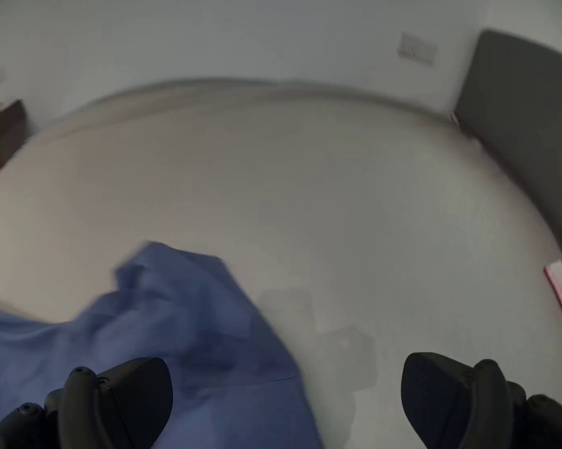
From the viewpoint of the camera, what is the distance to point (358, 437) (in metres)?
0.123

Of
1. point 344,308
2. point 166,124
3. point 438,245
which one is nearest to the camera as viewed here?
point 344,308

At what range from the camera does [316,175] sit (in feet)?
1.124

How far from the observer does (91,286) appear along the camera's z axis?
0.202m

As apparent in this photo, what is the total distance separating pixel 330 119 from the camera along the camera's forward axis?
0.503 metres

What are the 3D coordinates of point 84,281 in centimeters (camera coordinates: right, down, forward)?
(-23.5, 6.0, 20.5)

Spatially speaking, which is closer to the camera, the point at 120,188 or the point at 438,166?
the point at 120,188

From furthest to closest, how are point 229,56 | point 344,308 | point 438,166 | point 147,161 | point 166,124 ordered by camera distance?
point 229,56 → point 166,124 → point 438,166 → point 147,161 → point 344,308

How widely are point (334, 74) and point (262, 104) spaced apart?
0.459m

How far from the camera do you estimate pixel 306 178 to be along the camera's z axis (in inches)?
13.20

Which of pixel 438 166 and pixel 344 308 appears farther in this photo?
pixel 438 166

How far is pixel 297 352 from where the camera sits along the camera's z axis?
0.571 feet

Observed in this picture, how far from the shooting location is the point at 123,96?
733 millimetres

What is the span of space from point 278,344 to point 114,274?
0.657 ft

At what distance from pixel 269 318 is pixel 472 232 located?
1.102 ft

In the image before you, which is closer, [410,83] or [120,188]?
[120,188]

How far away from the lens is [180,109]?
548 millimetres

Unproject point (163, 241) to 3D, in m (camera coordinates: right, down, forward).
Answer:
(-0.137, 0.017, 0.249)

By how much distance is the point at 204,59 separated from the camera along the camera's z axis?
744 millimetres

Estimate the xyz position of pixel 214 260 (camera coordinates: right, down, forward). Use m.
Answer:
(-0.068, 0.036, 0.227)

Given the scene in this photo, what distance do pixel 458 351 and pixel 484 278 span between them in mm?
128

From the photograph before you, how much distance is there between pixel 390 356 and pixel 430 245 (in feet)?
0.537

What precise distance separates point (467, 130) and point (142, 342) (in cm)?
110.0
